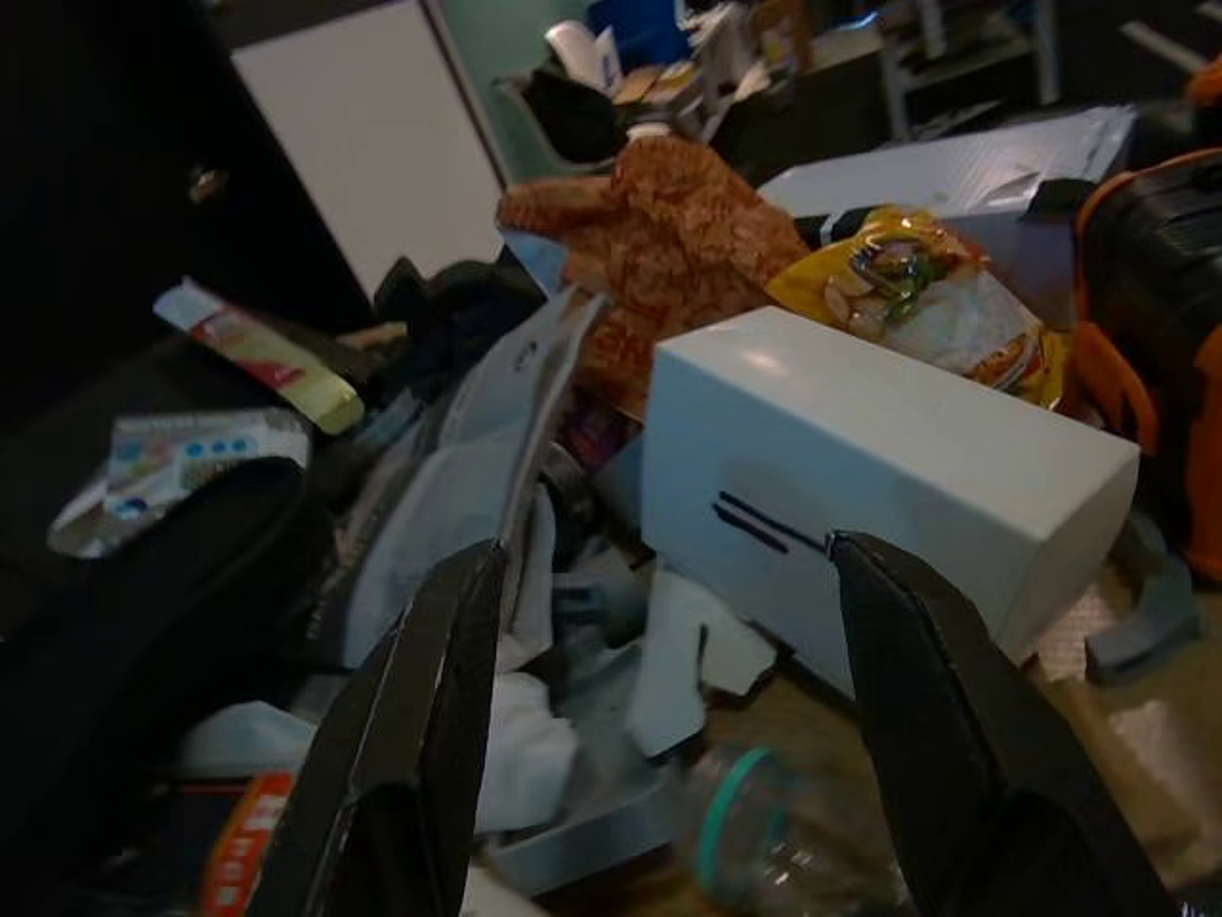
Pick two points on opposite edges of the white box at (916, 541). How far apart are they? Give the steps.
Real span ≈ 10.1 cm
Endpoints: (644, 439), (1073, 600)
Apparent span = √((1073 − 644)² + (600 − 439)²) = 458 px
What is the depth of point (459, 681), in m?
0.083
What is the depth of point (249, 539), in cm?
26.6
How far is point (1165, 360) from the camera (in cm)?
17.4
